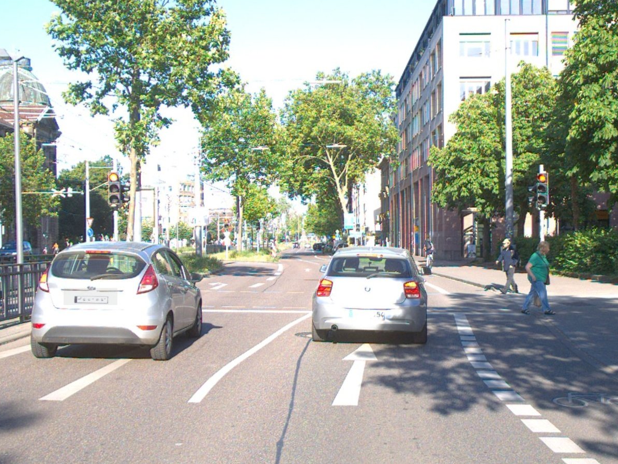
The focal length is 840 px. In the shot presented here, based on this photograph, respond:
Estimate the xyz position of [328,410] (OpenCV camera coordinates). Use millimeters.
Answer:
(186, 1596, 7820)

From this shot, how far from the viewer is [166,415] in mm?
7536

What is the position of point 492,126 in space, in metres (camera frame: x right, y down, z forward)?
(9.72, -5.34, 43.73)

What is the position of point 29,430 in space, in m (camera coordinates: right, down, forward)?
(-2.26, 1.53, 6.93)

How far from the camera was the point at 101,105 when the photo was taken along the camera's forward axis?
28341mm

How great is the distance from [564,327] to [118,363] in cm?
825

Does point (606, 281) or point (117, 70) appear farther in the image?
point (606, 281)

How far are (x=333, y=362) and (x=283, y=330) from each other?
333cm

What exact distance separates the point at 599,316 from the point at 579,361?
6.19 metres

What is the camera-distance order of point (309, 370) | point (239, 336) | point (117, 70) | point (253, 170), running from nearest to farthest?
point (309, 370), point (239, 336), point (117, 70), point (253, 170)

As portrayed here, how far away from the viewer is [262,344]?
1256 cm

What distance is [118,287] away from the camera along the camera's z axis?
1019cm

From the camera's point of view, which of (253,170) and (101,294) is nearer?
(101,294)

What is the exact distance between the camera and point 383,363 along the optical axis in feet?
35.2

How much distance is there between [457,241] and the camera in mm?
65292

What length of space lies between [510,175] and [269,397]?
34321 mm

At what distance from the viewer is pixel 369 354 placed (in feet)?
37.6

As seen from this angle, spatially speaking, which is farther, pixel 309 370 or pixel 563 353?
pixel 563 353

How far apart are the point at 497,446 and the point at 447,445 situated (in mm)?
411

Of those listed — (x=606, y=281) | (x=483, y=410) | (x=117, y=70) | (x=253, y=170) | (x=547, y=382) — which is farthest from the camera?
(x=253, y=170)

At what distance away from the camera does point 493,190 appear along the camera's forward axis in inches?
1705

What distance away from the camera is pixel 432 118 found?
72976 millimetres

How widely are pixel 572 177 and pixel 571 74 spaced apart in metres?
8.68
